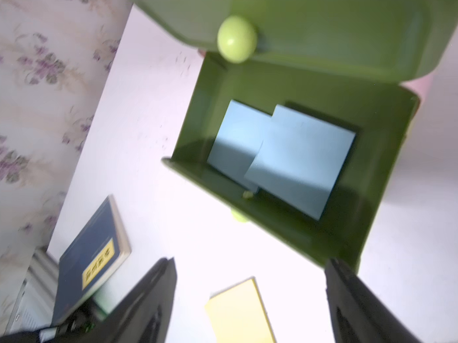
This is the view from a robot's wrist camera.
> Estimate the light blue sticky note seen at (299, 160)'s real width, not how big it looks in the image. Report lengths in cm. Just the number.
7.6
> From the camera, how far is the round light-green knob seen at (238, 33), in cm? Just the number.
12.6
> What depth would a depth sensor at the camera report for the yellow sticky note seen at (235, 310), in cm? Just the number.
28.2
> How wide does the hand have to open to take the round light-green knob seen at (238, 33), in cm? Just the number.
2.4
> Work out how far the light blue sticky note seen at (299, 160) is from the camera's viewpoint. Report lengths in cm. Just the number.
20.5
